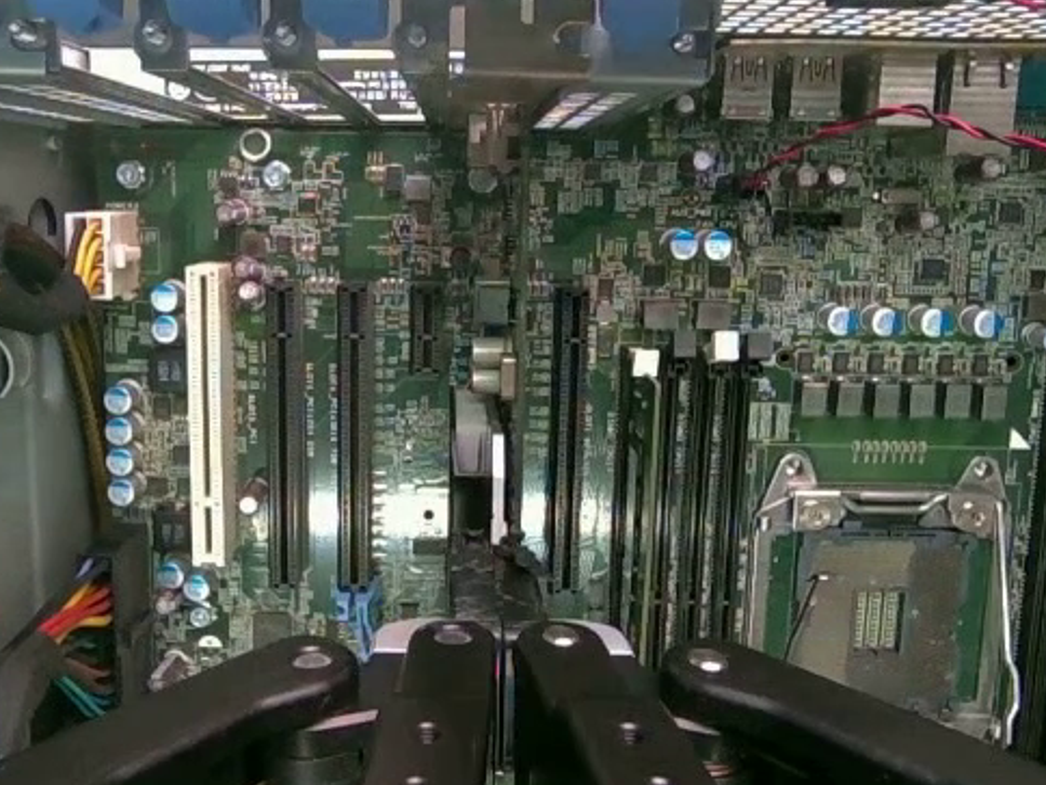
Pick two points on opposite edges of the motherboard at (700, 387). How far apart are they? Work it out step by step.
Physical span ≈ 27.3 cm
Edge pixels: (108, 370), (1042, 397)
Span in pixels = √((1042 - 108)² + (397 - 370)²) = 934 px
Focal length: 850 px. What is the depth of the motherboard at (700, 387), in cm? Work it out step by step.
Distance = focal length · physical span / span in pixels = 850 · 27.3 / 934 = 24.8 cm
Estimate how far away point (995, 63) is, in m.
0.21
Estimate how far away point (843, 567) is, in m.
0.25
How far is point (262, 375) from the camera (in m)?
0.25
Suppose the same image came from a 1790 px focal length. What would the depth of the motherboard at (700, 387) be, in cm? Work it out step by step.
Distance = focal length · physical span / span in pixels = 1790 · 27.3 / 934 = 52.3 cm
